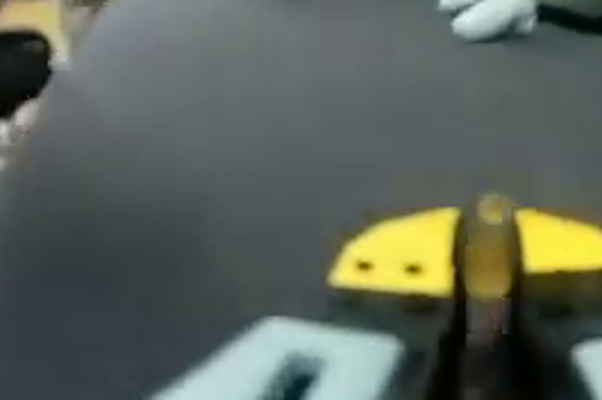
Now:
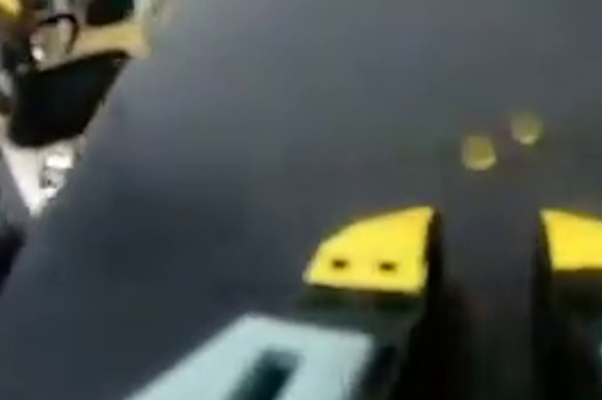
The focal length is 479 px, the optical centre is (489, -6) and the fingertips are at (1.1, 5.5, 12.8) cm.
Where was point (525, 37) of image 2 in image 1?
[479, 100]
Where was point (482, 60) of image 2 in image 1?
[438, 119]
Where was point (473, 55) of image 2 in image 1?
[428, 113]
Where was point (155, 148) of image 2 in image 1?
[111, 146]
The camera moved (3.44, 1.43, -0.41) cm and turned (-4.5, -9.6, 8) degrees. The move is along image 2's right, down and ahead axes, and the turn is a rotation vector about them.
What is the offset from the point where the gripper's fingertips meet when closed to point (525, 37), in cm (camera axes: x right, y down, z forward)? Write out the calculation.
Match in image 1: (479, 100)
Lens distortion: small
Without the rotation = (479, 100) rotated by (4.5, 9.6, -8) degrees = (571, 57)
Disparity in x = 571 - 525 = 46 px
Pixels from centre = 571 - 489 = 82 px
Depth = (focal length * move right - pixels from centre * move ahead) / disparity = (479 * 3.44 - 82 * (-0.41)) / 46 = (1647.76 - (-33.62)) / 46 = 1681.38 / 46 = 36.6 cm
Right of the camera = (x - centre x) * depth / focal length = (525 - 489) * 36.6 / 479 = 2.8 cm
Down from the camera = (y - centre y) * depth / focal length = (37 - (-6)) * 36.6 / 479 = 3.3 cm
From the fingertips = (right, down, depth) - fingertips = (2.8, 3.3, 36.6) - (1.1, 5.5, 12.8) = (1.7, -2.2, 23.8) cm
Between the fingers? no
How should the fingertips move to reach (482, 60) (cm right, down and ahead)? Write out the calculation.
Match in image 1: (438, 119)
Lens distortion: small
Without the rotation = (438, 119) rotated by (4.5, 9.6, -8) degrees = (533, 80)
Disparity in x = 533 - 482 = 51 px
Pixels from centre = 533 - 489 = 44 px
Depth = (focal length * move right - pixels from centre * move ahead) / disparity = (479 * 3.44 - 44 * (-0.41)) / 51 = (1647.76 - (-18.04)) / 51 = 1665.8 / 51 = 32.7 cm
Right of the camera = (x - centre x) * depth / focal length = (482 - 489) * 32.7 / 479 = -0.5 cm
Down from the camera = (y - centre y) * depth / focal length = (60 - (-6)) * 32.7 / 479 = 4.5 cm
From the fingertips = (right, down, depth) - fingertips = (-0.5, 4.5, 32.7) - (1.1, 5.5, 12.8) = (-1.6, -1.0, 19.9) cm
Between the fingers? no
